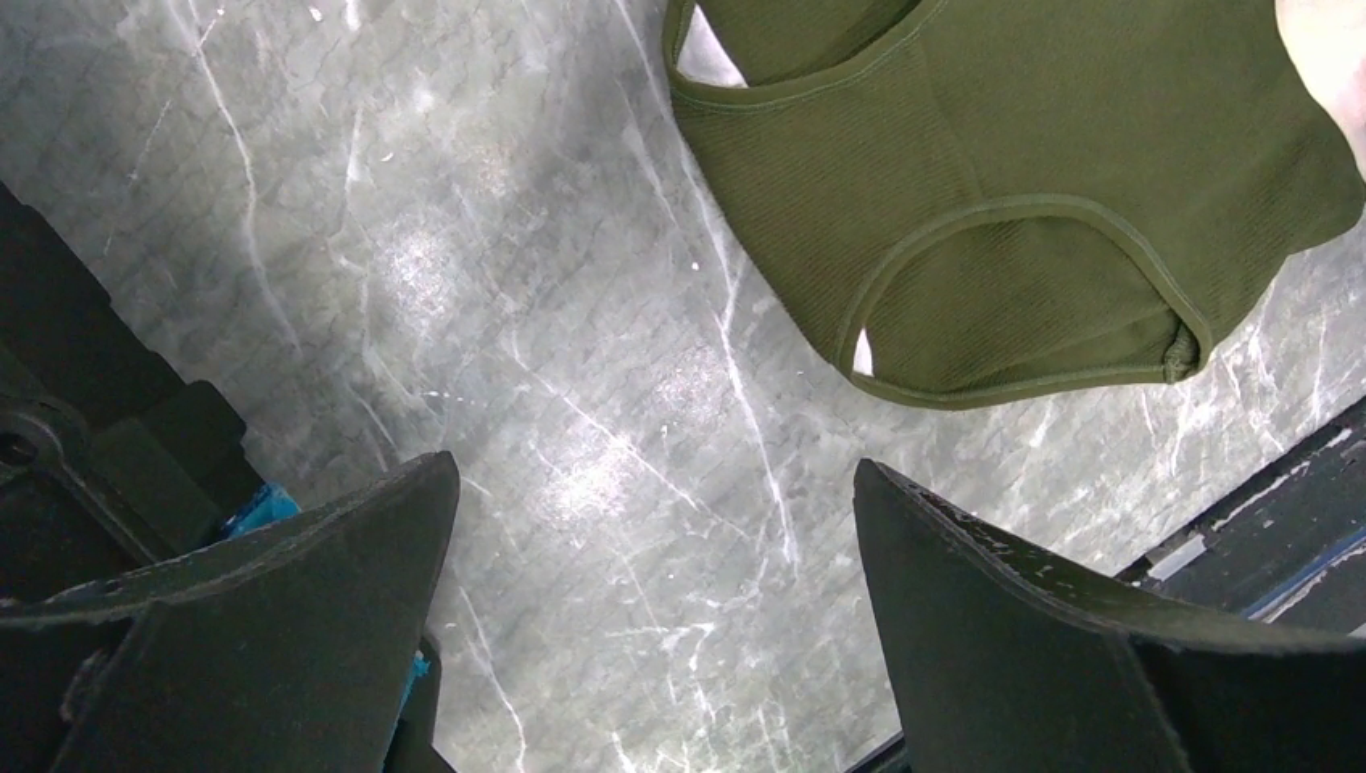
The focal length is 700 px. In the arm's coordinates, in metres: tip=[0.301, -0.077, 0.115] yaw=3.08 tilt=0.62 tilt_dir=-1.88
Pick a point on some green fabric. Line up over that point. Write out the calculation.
Green fabric: at (1026, 181)
Where the gripper would land: (614, 356)
Error right in the image ~ 0.152 m
Error up in the image ~ 0.063 m
Image right, in the arm's axes = (cos(yaw), sin(yaw)) = (cos(3.08), sin(3.08)) = (-0.998, 0.062)
Image up, in the arm's axes = (-sin(yaw), cos(yaw)) = (-0.062, -0.998)
Move = error right * image right + error up * image up = 0.152 * (-0.998, 0.062) + 0.063 * (-0.062, -0.998) = (-0.156, -0.053) m
Target = tip + move = (0.301, -0.077) + (-0.156, -0.053) = (0.145, -0.130) m
Distance to move = sqrt((-0.156)**2 + (-0.053)**2) = 0.165 m
Lined up before moving (within 0.02 m)? 0.165 >= 0.02, so no
